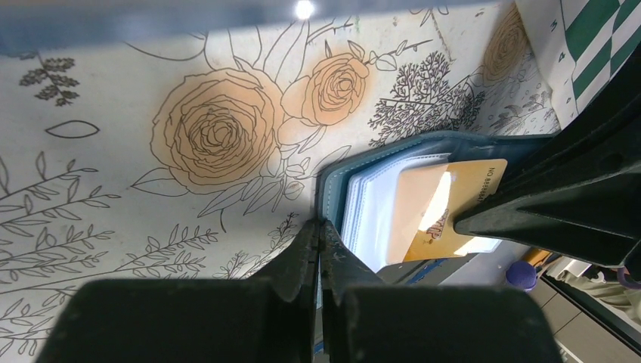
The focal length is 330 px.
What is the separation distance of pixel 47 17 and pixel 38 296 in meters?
0.076

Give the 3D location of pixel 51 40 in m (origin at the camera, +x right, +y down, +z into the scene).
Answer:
(-0.052, -0.028, 0.062)

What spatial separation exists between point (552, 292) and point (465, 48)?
501.2cm

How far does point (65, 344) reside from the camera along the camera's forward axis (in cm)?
3.0

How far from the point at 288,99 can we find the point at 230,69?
0.071 feet

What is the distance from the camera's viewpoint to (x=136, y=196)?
9.1cm

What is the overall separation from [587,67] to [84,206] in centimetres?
31.0

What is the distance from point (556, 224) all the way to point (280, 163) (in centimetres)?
15.2

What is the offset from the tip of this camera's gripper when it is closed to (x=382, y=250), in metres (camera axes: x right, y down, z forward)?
(0.035, 0.017, 0.029)

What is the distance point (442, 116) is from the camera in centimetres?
16.2

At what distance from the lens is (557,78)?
0.213 metres

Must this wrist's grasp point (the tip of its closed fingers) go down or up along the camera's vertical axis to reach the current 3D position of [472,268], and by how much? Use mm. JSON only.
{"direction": "down", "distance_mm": 90}

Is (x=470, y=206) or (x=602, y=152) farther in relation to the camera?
(x=470, y=206)

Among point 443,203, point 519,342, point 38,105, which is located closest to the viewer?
point 519,342

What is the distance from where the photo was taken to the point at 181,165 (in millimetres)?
94

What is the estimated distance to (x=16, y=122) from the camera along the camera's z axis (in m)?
0.066

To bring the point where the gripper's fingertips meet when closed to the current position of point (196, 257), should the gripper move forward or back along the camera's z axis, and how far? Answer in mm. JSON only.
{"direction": "back", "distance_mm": 30}

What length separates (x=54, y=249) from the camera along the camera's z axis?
86 millimetres

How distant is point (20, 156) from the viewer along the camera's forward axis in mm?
70

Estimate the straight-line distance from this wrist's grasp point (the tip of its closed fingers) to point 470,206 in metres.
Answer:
0.089

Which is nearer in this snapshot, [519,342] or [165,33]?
[519,342]

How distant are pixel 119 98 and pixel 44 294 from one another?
6.4 cm

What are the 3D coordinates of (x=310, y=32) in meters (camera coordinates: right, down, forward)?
(-0.003, -0.044, 0.093)

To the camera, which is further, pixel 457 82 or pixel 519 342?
pixel 457 82

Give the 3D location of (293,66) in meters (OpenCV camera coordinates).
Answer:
(-0.008, -0.035, 0.097)

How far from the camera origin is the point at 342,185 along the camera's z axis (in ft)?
0.460

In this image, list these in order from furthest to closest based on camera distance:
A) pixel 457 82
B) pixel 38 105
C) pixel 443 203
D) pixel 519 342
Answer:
pixel 443 203 → pixel 457 82 → pixel 38 105 → pixel 519 342
